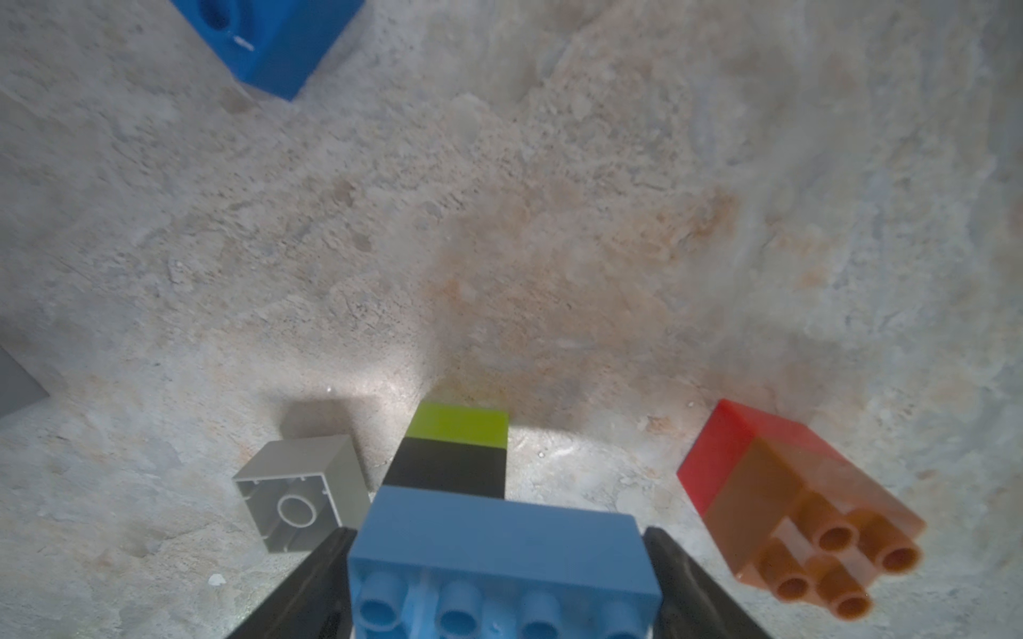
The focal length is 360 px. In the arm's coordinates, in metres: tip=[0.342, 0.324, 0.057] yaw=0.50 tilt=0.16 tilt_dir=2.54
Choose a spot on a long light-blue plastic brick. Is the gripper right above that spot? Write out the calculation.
Long light-blue plastic brick: pixel (497, 531)
Where the gripper would land: (506, 446)
Error right in the picture: about 0.001 m
Error up in the picture: about 0.019 m (as if seen from straight overhead; perspective puts the point's pixel below the landing spot)
Picture right, in the arm's axes = (cos(yaw), sin(yaw)) = (cos(0.50), sin(0.50)) = (0.878, 0.479)
Picture up, in the arm's axes = (-sin(yaw), cos(yaw)) = (-0.479, 0.878)
Move = error right * picture right + error up * picture up = 0.001 * (0.878, 0.479) + 0.019 * (-0.479, 0.878) = (-0.008, 0.017) m
New position = tip + move = (0.342, 0.324) + (-0.008, 0.017) = (0.334, 0.341) m
Distance to move = sqrt((-0.008)^2 + 0.017^2) = 0.019 m
Lined up (within 0.02 m)? 0.019 < 0.02, so yes
